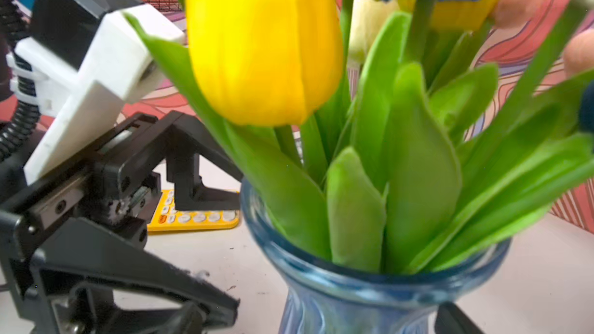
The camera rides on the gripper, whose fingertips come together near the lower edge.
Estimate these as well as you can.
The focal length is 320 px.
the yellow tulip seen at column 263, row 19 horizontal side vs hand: left
